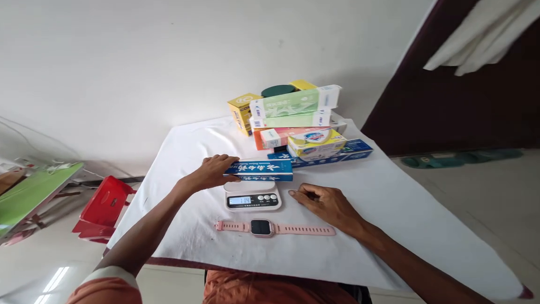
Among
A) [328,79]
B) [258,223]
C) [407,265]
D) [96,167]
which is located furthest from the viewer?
[96,167]

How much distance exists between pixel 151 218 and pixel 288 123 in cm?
40.9

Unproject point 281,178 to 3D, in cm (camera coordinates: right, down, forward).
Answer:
(2.2, 8.3, 37.7)

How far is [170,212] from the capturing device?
0.765 ft

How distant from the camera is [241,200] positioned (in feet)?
1.205

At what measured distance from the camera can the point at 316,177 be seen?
422 mm

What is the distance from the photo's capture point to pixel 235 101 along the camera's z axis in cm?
50.0

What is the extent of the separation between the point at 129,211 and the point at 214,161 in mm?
372

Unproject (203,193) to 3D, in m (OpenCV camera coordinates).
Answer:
(-0.186, 0.158, 0.392)

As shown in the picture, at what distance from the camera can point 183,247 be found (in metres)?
0.292

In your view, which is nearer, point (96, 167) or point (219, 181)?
point (219, 181)

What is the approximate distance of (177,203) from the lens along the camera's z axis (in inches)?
9.49

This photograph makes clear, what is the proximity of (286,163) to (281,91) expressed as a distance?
13.18 inches

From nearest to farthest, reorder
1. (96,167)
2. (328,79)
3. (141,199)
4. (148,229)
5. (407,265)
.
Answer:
(148,229)
(407,265)
(141,199)
(328,79)
(96,167)

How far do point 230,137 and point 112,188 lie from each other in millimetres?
843

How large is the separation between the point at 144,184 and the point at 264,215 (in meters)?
0.425

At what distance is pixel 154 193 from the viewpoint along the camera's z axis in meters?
0.395

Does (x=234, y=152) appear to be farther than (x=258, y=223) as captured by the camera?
Yes

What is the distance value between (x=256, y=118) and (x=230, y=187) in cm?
25.2

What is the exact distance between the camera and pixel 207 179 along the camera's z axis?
0.282 metres

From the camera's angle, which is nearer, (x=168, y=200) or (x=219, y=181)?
(x=168, y=200)

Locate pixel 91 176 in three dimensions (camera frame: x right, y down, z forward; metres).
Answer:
(-1.541, 0.298, 0.909)

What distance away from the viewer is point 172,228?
0.319 metres
